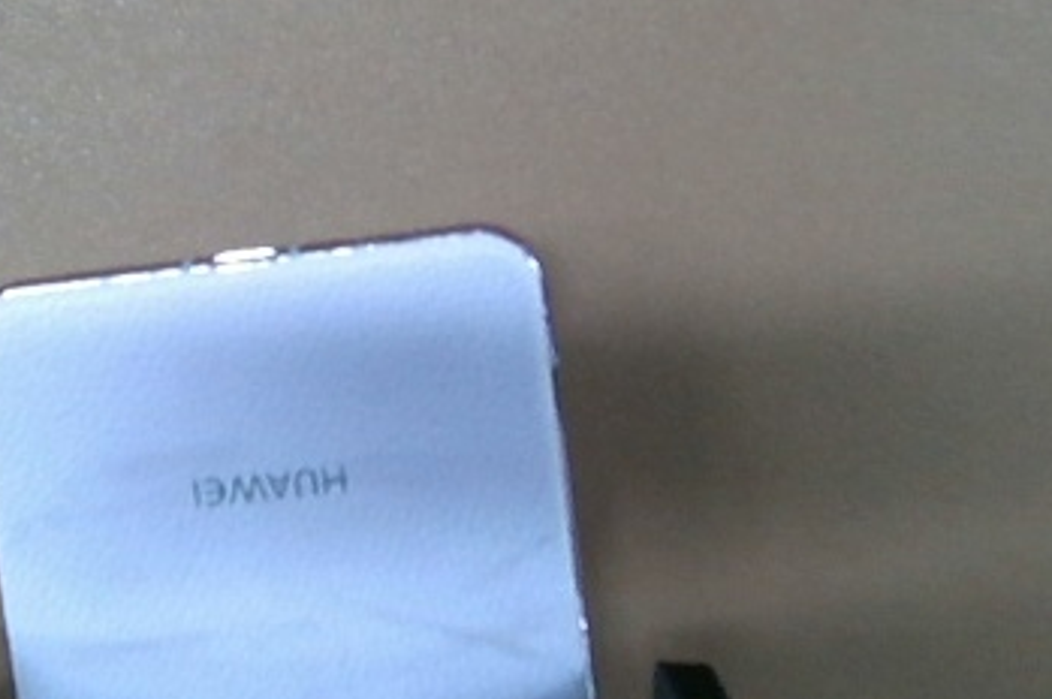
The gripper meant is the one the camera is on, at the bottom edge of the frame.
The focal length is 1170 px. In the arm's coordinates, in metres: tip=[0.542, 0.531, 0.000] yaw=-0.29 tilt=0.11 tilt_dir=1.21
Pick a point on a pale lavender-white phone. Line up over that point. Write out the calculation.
Pale lavender-white phone: at (284, 564)
Where the gripper would land: (319, 691)
Gap right in the picture ≈ -0.003 m
Gap up in the picture ≈ 0.023 m
Picture right, in the arm's axes = (cos(yaw), sin(yaw)) = (cos(-0.29), sin(-0.29)) = (0.958, -0.286)
Picture up, in the arm's axes = (-sin(yaw), cos(yaw)) = (0.286, 0.958)
Move = gap right × picture right + gap up × picture up = -0.003 × (0.958, -0.286) + 0.023 × (0.286, 0.958) = (0.004, 0.023) m
Goal = tip + move = (0.542, 0.531) + (0.004, 0.023) = (0.546, 0.554) m
Distance to move = √(0.004² + 0.023²) = 0.023 m
Lined up already (within 0.02 m)? 0.023 ≥ 0.02, so no
